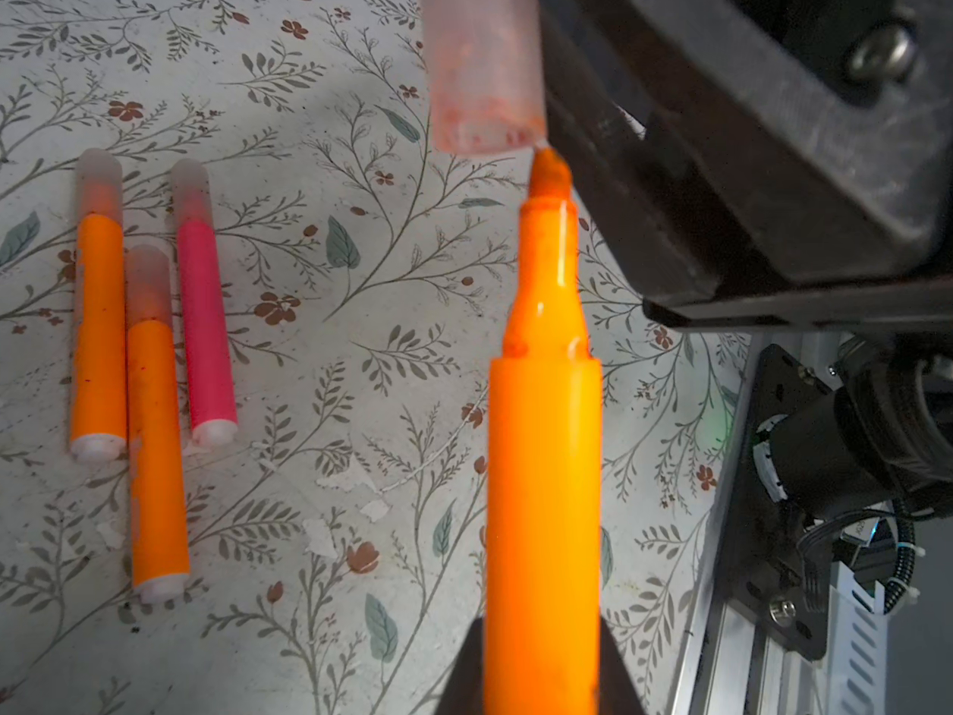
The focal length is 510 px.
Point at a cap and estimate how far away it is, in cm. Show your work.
Location: (479, 31)
Edges: (422, 30), (539, 18)
Size in the image = sqrt((539 - 422)**2 + (30 - 18)**2) = 118 px
True size ~ 1.5 cm
Distance = focal length * true size / size in the image = 510 * 1.5 / 118 = 6.5 cm
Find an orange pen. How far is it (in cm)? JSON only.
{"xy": [542, 450], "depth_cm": 6.5}
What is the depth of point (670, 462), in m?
0.305
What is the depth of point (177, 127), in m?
0.265
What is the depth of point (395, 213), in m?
0.303
